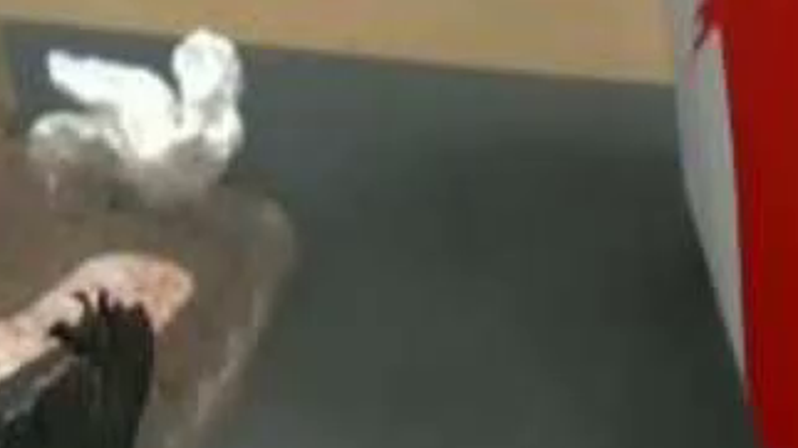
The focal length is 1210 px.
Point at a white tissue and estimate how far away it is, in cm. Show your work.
Position in the image: (162, 132)
Opposite edges: (31, 139), (240, 107)
Span in the image = sqrt((240 - 31)^2 + (139 - 107)^2) = 211 px
True span: about 8.1 cm
Depth = focal length * true span / span in the image = 1210 * 8.1 / 211 = 46.5 cm
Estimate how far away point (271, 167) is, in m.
0.503
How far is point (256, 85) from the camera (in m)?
0.569
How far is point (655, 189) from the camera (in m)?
0.524
